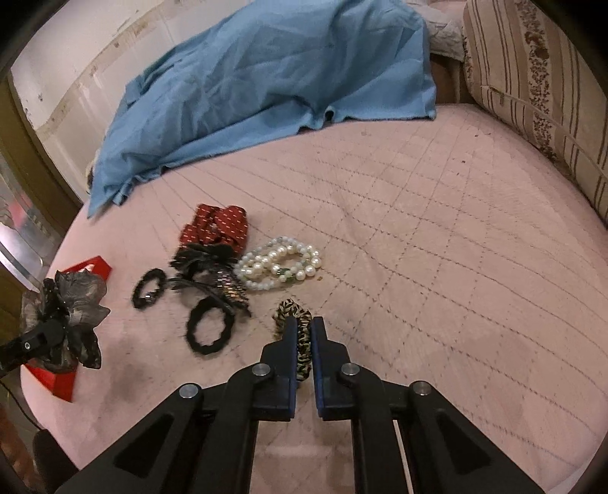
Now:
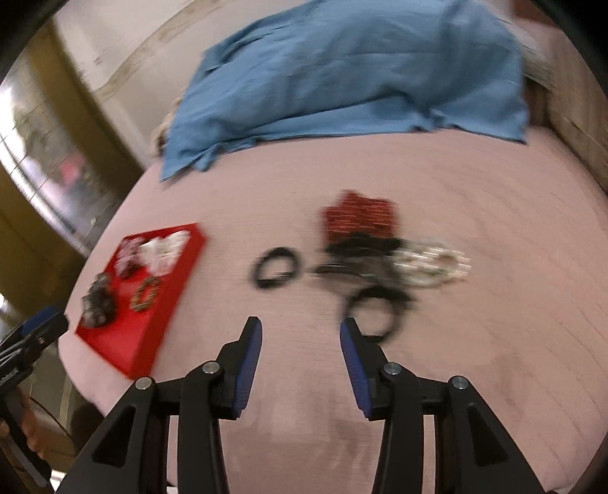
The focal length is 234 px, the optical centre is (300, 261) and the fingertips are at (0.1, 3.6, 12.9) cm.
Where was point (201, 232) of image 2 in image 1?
[108, 262]
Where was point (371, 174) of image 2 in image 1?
[244, 184]
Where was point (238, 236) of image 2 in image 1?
[132, 263]
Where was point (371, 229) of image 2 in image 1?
[212, 239]
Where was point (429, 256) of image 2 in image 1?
[272, 257]
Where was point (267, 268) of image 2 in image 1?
[144, 290]
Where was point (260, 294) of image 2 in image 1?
[138, 313]
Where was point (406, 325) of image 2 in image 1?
[242, 333]
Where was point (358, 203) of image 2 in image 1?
[207, 216]
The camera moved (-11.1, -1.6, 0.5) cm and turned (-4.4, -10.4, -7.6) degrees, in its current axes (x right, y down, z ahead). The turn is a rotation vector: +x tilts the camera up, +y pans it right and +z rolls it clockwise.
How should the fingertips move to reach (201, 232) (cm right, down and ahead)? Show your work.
Match in image 1: (108, 262)
Lens distortion: too large to triangulate
Depth ≈ 32.1 cm
Right of the camera ≈ -14.6 cm
Down from the camera ≈ -4.3 cm
From the fingertips = (right, down, depth) - fingertips = (-14.6, -4.3, 32.1) - (0.1, 3.6, 12.9) = (-14.7, -7.9, 19.2) cm
Between the fingers? no
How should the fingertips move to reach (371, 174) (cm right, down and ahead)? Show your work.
Match in image 1: (244, 184)
Lens distortion: too large to triangulate
Depth ≈ 31.2 cm
Right of the camera ≈ 10.4 cm
Down from the camera ≈ -12.7 cm
From the fingertips = (right, down, depth) - fingertips = (10.4, -12.7, 31.2) - (0.1, 3.6, 12.9) = (10.3, -16.3, 18.3) cm
Between the fingers? no
